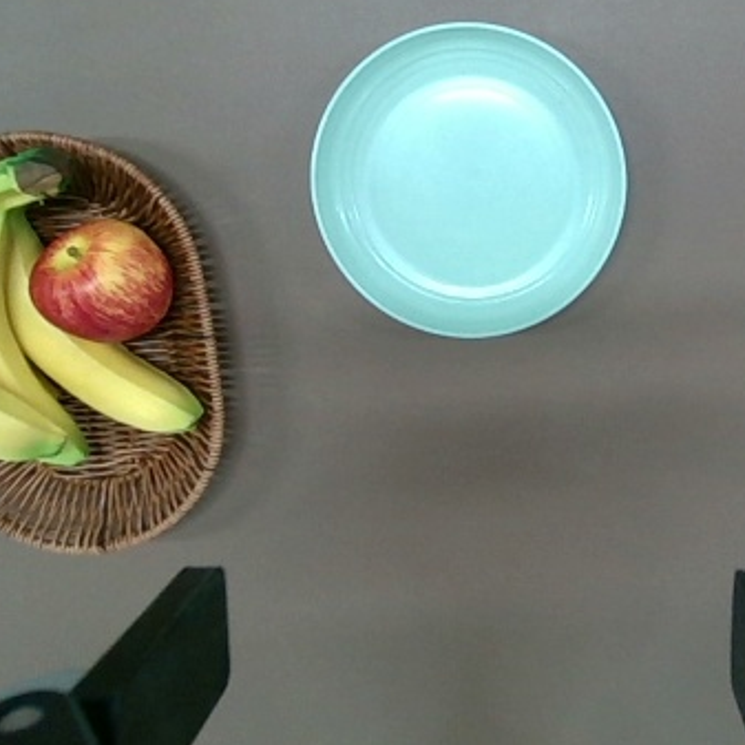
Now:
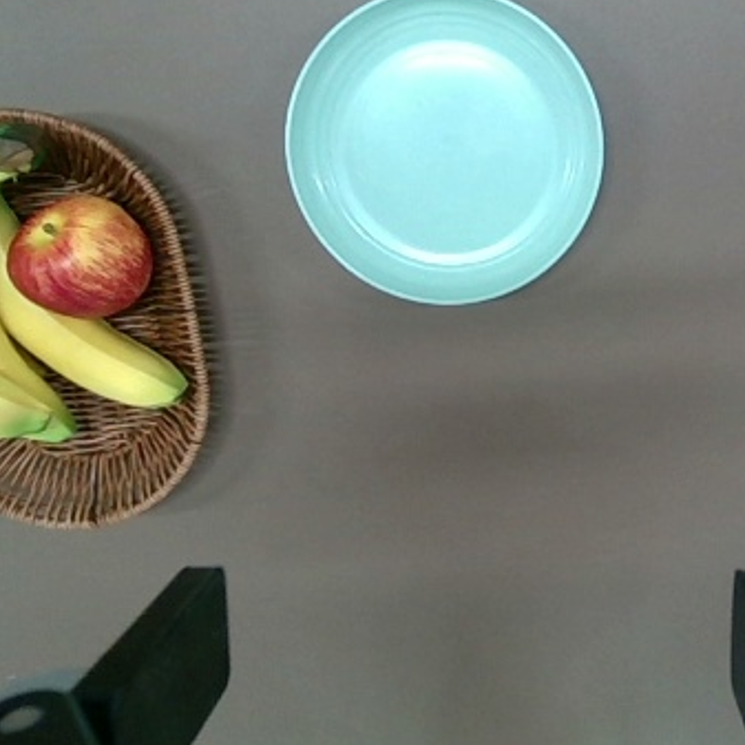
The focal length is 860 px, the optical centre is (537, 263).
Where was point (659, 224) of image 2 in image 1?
[679, 263]
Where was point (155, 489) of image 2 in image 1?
[166, 516]
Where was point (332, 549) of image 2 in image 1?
[341, 580]
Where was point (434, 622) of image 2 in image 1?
[440, 657]
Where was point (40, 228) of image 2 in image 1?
[64, 251]
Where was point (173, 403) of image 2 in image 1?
[187, 429]
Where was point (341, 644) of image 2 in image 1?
[346, 677]
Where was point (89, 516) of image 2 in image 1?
[97, 541]
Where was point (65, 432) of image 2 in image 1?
[78, 455]
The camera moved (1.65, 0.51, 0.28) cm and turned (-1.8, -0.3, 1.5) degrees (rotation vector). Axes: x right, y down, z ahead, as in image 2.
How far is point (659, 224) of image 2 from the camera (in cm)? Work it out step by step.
Match in image 1: (679, 263)
Lens distortion: small
Corrected for the turn = (679, 263) rotated by (1.8, 0.3, -1.5) degrees = (683, 232)
Disparity in x = 683 − 659 = 24 px
Pixels from centre = 683 − 537 = 146 px
Depth = (focal length × move right − pixels from centre × move ahead) / disparity = (860 × 1.65 − 146 × 0.28) / 24 = (1419 − 40.88) / 24 = 1378.12 / 24 = 57.4 cm
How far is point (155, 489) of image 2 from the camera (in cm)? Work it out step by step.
Match in image 1: (166, 516)
Lens distortion: small
Corrected for the turn = (166, 516) rotated by (1.8, 0.3, -1.5) degrees = (181, 496)
Disparity in x = 181 − 155 = 26 px
Pixels from centre = 181 − 537 = -356 px
Depth = (focal length × move right − pixels from centre × move ahead) / disparity = (860 × 1.65 − (-356) × 0.28) / 26 = (1419 − (-99.68)) / 26 = 1518.68 / 26 = 58.4 cm
